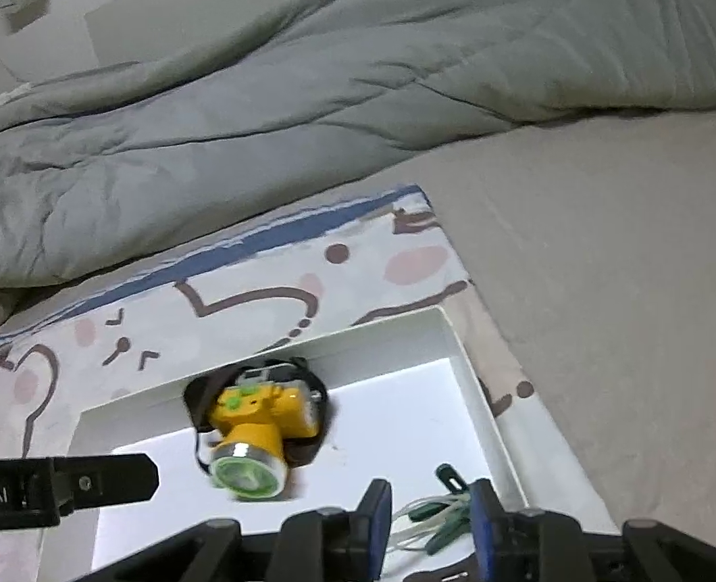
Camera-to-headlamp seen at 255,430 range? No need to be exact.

It's 31cm away.

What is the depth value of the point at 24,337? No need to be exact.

55cm or so.

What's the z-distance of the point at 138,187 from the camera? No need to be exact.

Its depth is about 69cm.

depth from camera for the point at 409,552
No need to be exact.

Maybe 26cm.

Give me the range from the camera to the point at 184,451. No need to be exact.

I'd say 37cm.

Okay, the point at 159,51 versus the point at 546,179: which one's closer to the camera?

That would be the point at 546,179.

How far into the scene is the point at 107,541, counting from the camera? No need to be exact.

The camera is 32cm from the point at 107,541.

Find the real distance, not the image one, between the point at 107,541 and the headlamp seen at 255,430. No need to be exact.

roughly 16cm

